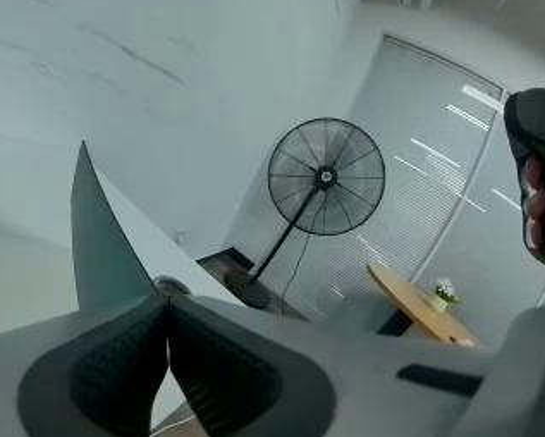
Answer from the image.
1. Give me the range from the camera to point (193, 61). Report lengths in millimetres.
about 719 mm
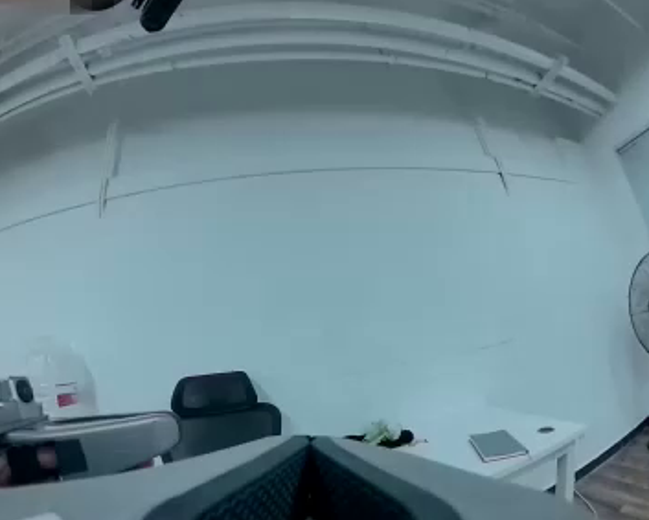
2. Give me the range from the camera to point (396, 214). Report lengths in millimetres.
about 1509 mm
